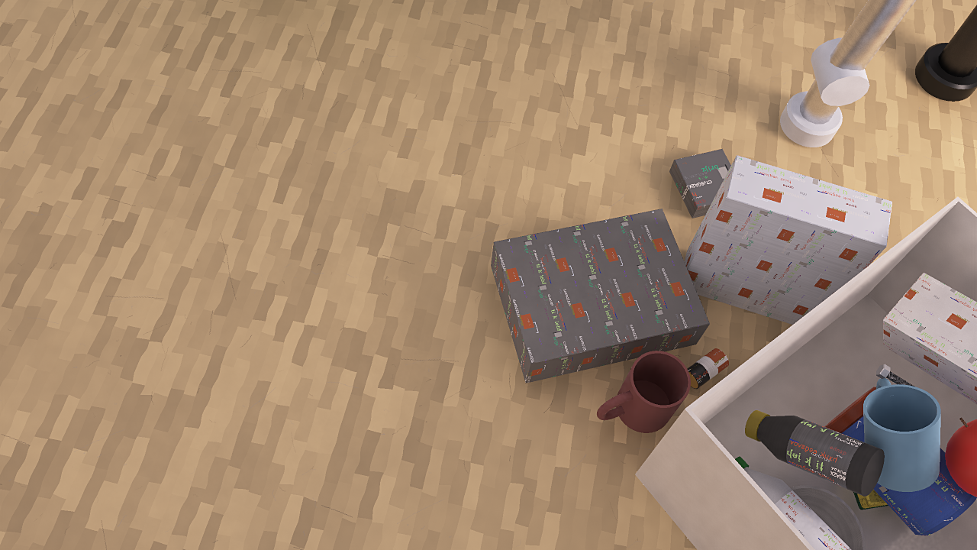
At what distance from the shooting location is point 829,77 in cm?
110.4

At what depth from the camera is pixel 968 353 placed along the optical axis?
33.71 inches

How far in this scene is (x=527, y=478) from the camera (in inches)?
38.16

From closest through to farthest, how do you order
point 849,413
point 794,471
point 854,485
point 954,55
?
point 854,485
point 849,413
point 794,471
point 954,55

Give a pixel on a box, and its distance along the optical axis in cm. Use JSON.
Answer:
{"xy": [596, 294], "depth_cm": 101.5}

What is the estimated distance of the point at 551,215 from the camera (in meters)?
1.136

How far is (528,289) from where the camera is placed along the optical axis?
1013 millimetres

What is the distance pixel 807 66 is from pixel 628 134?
312mm

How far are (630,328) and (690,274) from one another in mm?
121

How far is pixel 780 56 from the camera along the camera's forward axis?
4.239ft

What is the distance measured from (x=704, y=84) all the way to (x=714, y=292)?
0.352 metres

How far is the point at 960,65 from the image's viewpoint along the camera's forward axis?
1227 millimetres

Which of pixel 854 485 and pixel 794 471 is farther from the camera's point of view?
pixel 794 471

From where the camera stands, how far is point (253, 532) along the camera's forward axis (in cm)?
92.5

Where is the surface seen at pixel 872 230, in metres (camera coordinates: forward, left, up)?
(0.902, -0.400, 0.047)

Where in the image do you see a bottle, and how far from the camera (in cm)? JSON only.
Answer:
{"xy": [819, 451], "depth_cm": 83.7}

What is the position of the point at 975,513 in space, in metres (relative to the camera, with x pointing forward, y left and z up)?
(0.976, -0.549, -0.269)

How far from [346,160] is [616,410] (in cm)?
48.7
